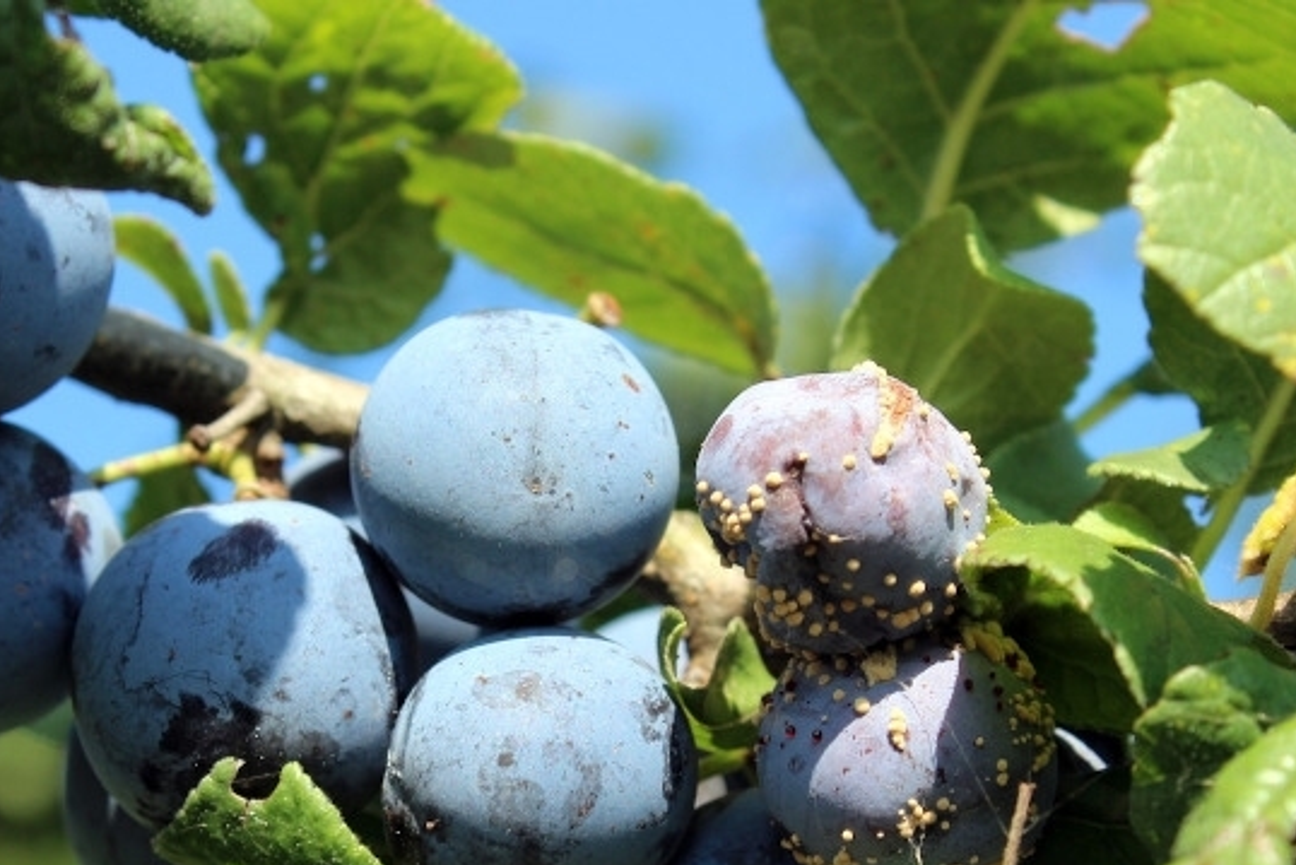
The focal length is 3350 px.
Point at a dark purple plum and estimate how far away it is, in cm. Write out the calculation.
Pixel: (242, 656)
Edge pixels: (75, 697), (405, 613)
Size in the image = √((405 - 75)² + (697 - 613)²) = 341 px
True size ≈ 2.8 cm
Distance from the camera = focal length · true size / size in the image = 3350 · 2.8 / 341 = 27.5 cm
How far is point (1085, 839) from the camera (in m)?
0.264
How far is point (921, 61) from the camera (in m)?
0.347
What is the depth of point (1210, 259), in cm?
22.7
